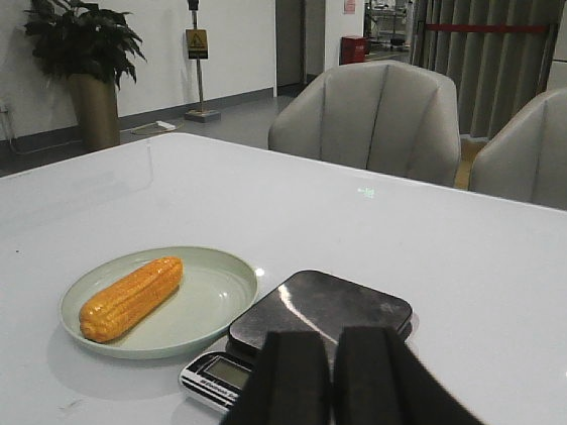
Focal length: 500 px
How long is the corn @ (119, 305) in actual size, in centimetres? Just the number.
12.3
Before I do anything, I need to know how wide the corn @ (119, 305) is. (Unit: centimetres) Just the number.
4.4
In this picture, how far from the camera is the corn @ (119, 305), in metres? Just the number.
0.472
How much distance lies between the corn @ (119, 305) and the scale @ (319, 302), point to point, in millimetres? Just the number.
189
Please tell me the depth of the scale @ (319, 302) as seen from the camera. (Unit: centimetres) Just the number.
48.8
